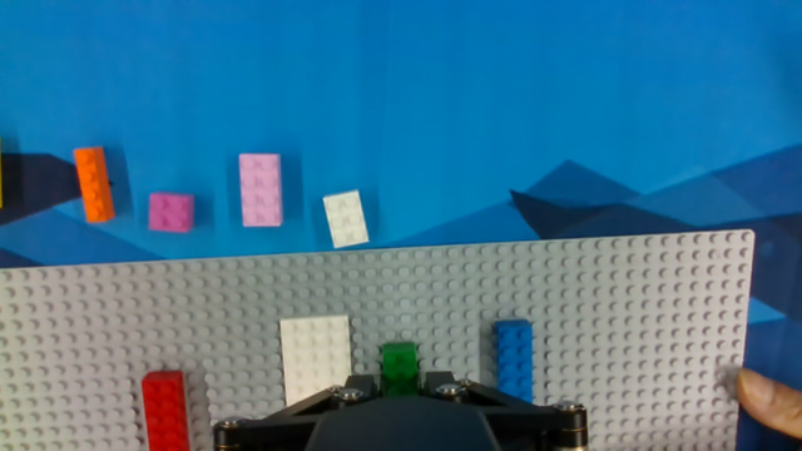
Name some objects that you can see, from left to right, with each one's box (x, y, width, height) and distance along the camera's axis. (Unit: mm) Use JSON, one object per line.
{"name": "gray lego baseplate", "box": [0, 231, 754, 220], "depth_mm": 281}
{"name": "orange lego brick", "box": [74, 147, 40, 76], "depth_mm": 249}
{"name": "red lego brick", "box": [142, 371, 47, 80], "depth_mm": 265}
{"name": "pink lego brick", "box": [149, 193, 45, 40], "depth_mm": 252}
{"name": "pink lego brick", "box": [239, 154, 44, 73], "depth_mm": 252}
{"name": "white lego brick", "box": [281, 316, 70, 89], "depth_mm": 276}
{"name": "white lego brick", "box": [323, 190, 45, 58], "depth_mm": 256}
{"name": "blue lego brick", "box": [495, 319, 39, 83], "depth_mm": 270}

